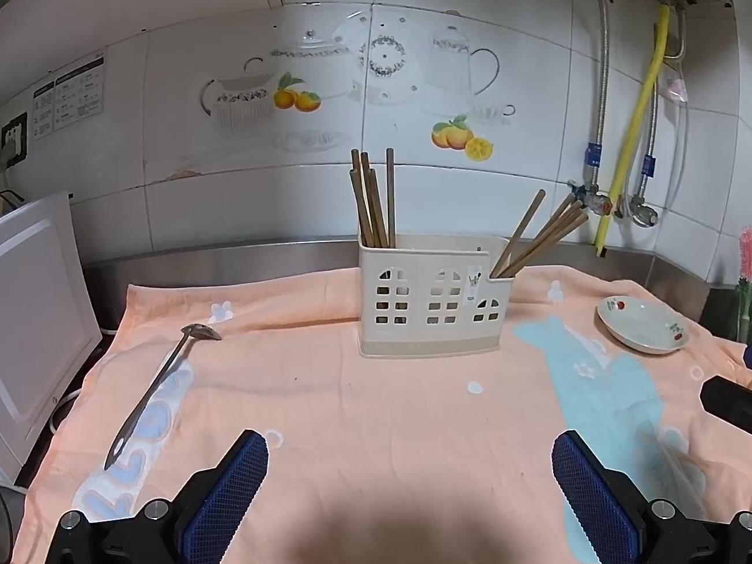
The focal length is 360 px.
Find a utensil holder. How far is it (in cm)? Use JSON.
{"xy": [430, 295], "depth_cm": 41.2}
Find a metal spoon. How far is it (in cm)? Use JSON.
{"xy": [199, 332], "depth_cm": 40.6}
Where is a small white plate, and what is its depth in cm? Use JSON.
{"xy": [644, 326], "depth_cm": 55.9}
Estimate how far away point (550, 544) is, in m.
0.236
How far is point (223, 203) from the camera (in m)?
0.434
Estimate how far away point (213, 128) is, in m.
0.372
